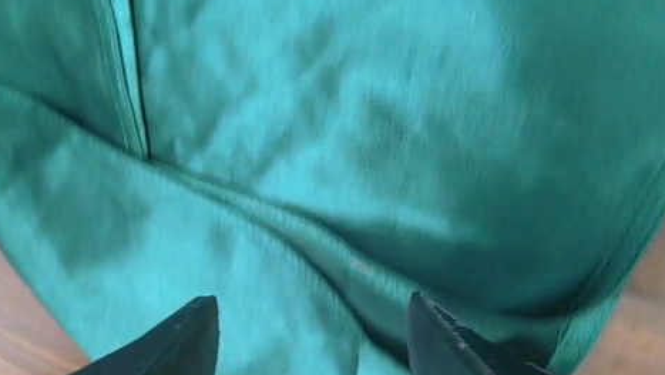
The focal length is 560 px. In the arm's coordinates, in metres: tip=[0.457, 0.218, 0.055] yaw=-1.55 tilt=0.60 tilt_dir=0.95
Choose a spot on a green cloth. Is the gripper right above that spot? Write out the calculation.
Green cloth: pixel (306, 106)
Spot straight below the gripper: (370, 238)
Error right in the picture ≈ -0.022 m
Error up in the picture ≈ 0.039 m
Picture right, in the arm's axes = (cos(yaw), sin(yaw)) = (cos(-1.55), sin(-1.55)) = (0.021, -1.000)
Picture up, in the arm's axes = (-sin(yaw), cos(yaw)) = (1.000, 0.021)
Move = error right × picture right + error up × picture up = -0.022 × (0.021, -1.000) + 0.039 × (1.000, 0.021) = (0.039, 0.023) m
New position = tip + move = (0.457, 0.218) + (0.039, 0.023) = (0.496, 0.241) m
Distance to move = √(0.039² + 0.023²) = 0.045 m
Lined up (within 0.02 m)? 0.045 ≥ 0.02, so no
